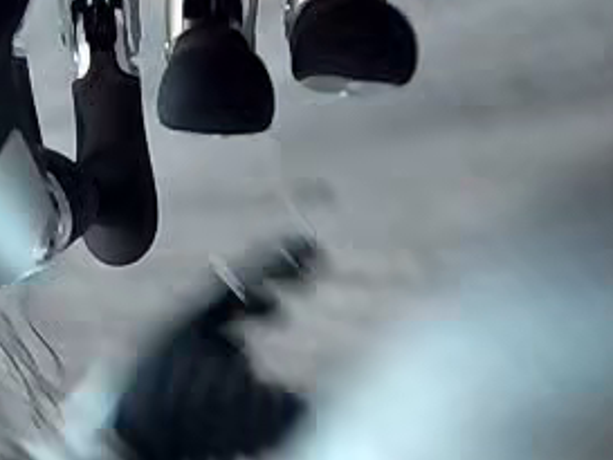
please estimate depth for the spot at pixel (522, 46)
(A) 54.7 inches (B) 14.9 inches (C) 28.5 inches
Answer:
(C)
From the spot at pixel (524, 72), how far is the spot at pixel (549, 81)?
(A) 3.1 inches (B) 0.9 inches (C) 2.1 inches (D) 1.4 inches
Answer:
(B)
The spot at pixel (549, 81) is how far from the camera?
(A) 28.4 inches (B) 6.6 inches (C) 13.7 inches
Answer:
(A)
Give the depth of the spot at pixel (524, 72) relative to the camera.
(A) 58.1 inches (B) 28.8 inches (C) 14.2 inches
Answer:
(B)
